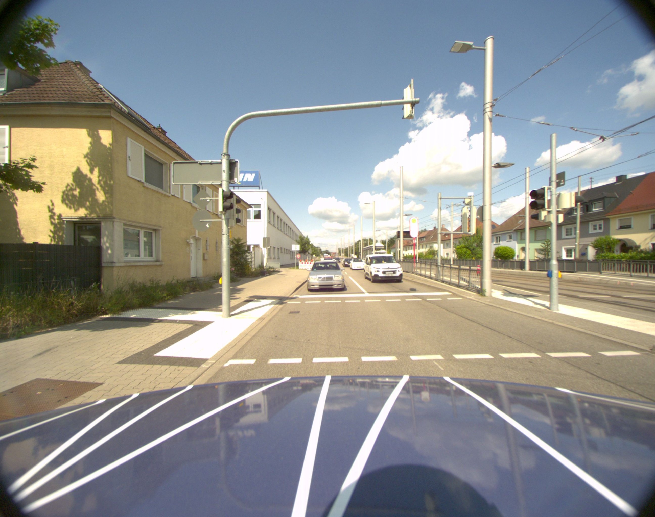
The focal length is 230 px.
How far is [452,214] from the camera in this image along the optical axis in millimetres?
30694

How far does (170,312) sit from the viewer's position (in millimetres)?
6712

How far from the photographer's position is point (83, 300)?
5881 mm

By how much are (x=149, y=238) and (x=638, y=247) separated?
42151mm

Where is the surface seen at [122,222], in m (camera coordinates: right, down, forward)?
(-6.83, -1.30, 7.62)

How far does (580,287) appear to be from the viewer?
1136cm

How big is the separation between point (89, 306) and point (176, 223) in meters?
5.45

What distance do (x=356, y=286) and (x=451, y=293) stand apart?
499cm

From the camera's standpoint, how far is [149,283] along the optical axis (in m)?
8.75

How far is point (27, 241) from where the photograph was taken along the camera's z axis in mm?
7118

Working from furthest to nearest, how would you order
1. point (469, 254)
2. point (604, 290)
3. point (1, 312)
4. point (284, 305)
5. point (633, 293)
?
point (469, 254) > point (604, 290) > point (633, 293) > point (284, 305) > point (1, 312)

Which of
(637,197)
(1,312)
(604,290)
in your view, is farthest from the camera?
(637,197)

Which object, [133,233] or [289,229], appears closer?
[133,233]

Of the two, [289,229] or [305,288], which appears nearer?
[305,288]

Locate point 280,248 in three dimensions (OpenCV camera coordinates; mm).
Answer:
(-8046, -2132, 38219)

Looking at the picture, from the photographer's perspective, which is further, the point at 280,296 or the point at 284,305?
the point at 280,296

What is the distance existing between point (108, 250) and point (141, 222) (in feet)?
5.40

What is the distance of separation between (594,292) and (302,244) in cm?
3330

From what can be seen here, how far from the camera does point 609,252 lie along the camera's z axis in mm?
22955

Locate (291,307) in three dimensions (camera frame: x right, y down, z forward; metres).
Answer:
(-1.28, 1.59, 7.95)

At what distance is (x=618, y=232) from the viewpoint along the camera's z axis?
2553 cm

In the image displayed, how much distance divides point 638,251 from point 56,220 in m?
40.6

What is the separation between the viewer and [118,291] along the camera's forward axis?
24.2ft
